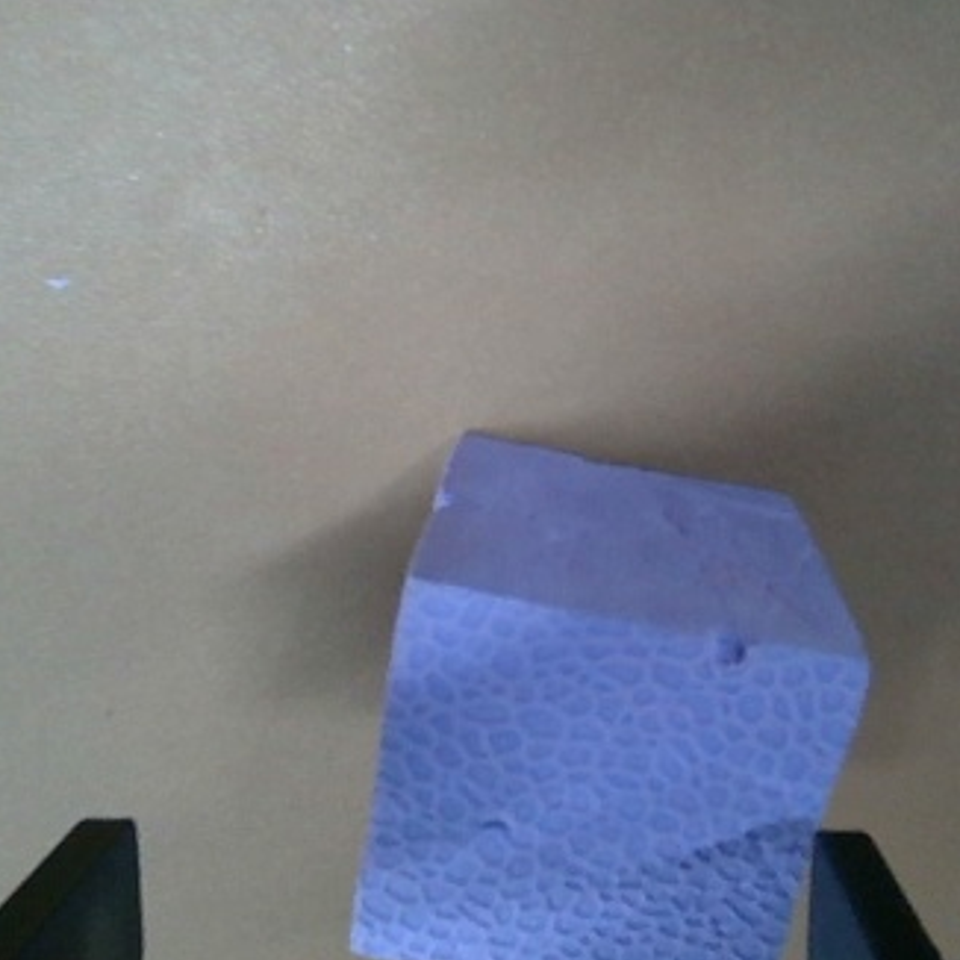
Distance from the fingertips to the purple block located at (613,722): 4 cm.
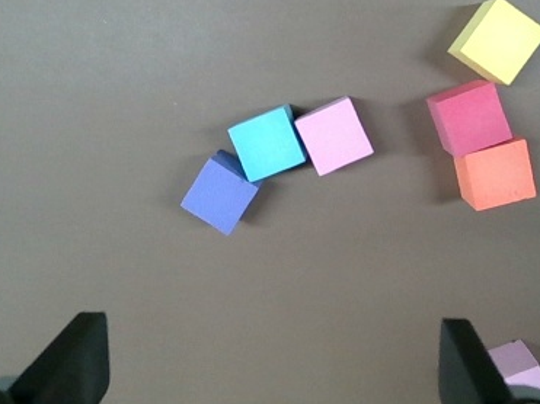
Distance from the fingertips to the crimson block: 43 cm.
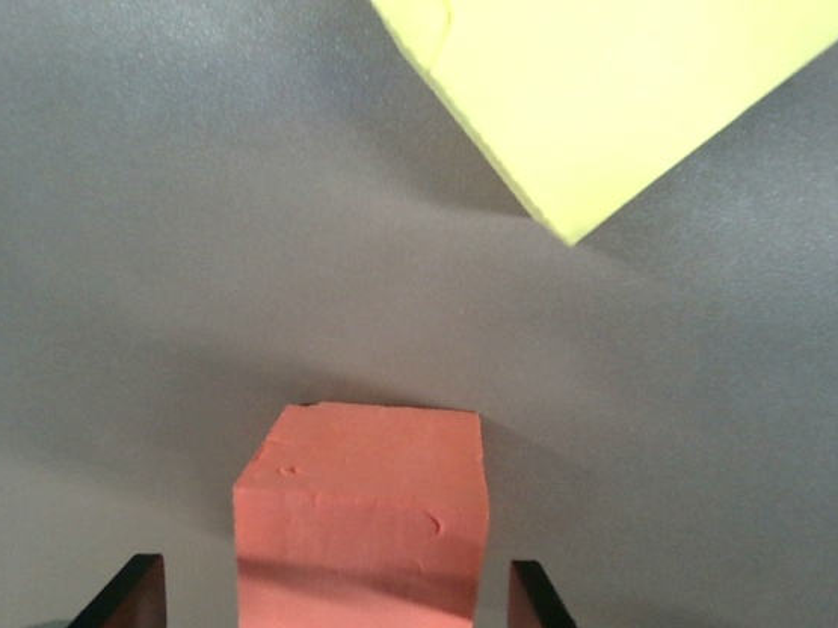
Distance from the fingertips to the salmon-red cube located at (363,553): 3 cm.
